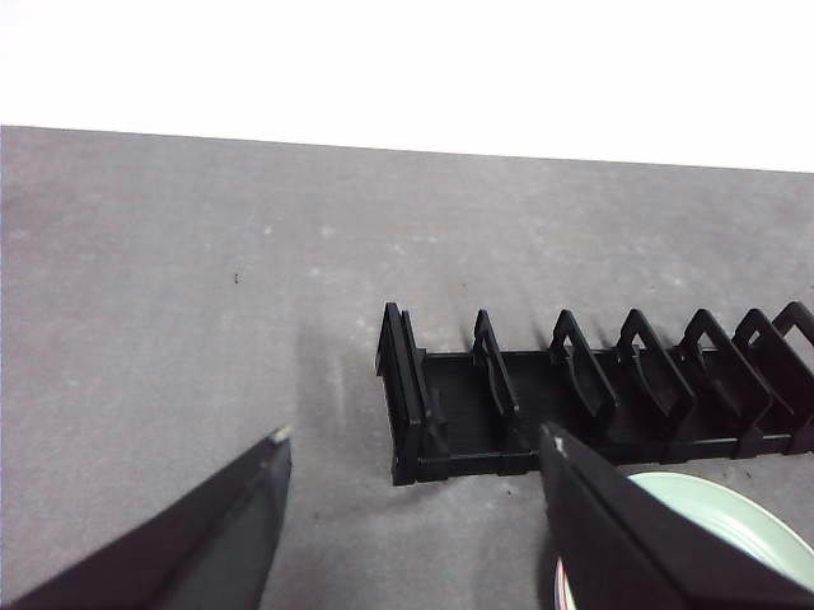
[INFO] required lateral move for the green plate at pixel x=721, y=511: Right.
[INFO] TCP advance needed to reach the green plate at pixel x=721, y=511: 25 cm.
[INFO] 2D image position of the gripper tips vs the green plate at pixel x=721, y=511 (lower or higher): Higher.
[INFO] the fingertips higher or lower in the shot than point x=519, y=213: Lower.
